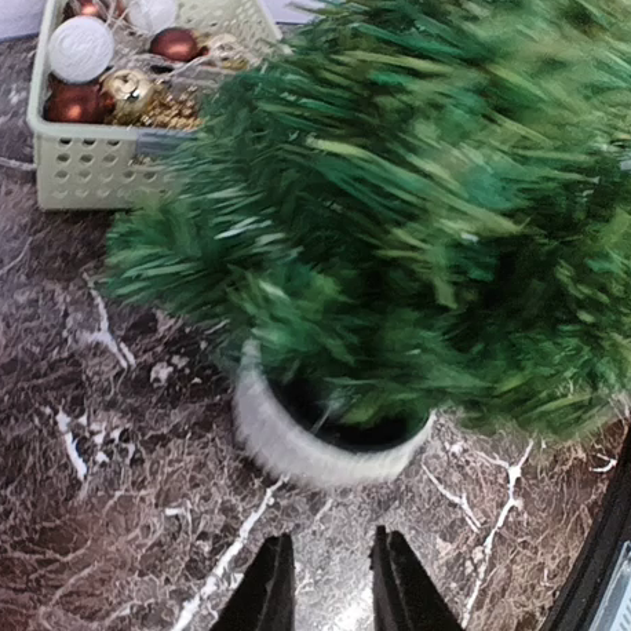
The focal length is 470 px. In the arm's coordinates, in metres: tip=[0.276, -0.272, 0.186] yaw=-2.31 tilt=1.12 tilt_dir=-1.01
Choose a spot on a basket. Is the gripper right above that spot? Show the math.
Basket: pixel (94, 168)
Going straight down, the gripper lands at: (182, 574)
Gap right in the picture ≈ -0.101 m
Gap up in the picture ≈ 0.211 m
Picture right, in the arm's axes = (cos(yaw), sin(yaw)) = (cos(-2.31), sin(-2.31)) = (-0.674, -0.739)
Picture up, in the arm's axes = (-sin(yaw), cos(yaw)) = (0.739, -0.674)
Move = gap right × picture right + gap up × picture up = -0.101 × (-0.674, -0.739) + 0.211 × (0.739, -0.674) = (0.224, -0.068) m
Goal = tip + move = (0.276, -0.272) + (0.224, -0.068) = (0.500, -0.340) m
Distance to move = √(0.224² + (-0.068)²) = 0.234 m
Lined up (within 0.02 m)? 0.234 ≥ 0.02, so no
